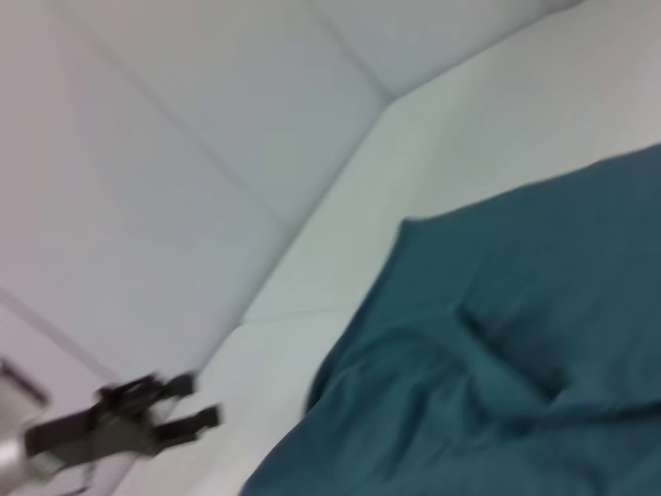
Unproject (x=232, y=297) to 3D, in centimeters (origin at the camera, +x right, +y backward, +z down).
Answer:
(-17.2, -103.6, 7.6)

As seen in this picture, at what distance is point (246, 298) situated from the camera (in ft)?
3.442

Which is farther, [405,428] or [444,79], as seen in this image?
[444,79]

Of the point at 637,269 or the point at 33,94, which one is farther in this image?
the point at 33,94

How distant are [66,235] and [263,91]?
0.443 m

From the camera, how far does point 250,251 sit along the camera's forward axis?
1073 millimetres

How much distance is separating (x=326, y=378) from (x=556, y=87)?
18.44 inches

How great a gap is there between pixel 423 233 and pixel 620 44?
0.326 meters

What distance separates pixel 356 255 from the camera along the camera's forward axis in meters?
0.858

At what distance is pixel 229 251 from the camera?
105.1 centimetres

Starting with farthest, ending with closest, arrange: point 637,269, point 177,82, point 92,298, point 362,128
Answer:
point 362,128 → point 177,82 → point 92,298 → point 637,269

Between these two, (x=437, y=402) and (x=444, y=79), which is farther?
(x=444, y=79)

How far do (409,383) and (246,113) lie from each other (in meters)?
0.714

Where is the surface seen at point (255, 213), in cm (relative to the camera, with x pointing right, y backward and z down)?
(-14.2, -109.4, -6.6)

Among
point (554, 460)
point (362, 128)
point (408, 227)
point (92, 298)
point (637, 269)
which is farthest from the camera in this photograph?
point (362, 128)

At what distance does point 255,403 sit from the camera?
2.464ft

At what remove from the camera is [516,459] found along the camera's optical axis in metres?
0.411

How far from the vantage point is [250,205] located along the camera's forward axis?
1.092m

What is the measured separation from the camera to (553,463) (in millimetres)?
390

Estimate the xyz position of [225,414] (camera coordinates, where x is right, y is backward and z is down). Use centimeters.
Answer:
(-13.9, -78.8, 20.6)

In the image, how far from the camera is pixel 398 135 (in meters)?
1.118

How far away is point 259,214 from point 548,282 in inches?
26.14

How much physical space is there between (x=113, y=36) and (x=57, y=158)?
0.755ft
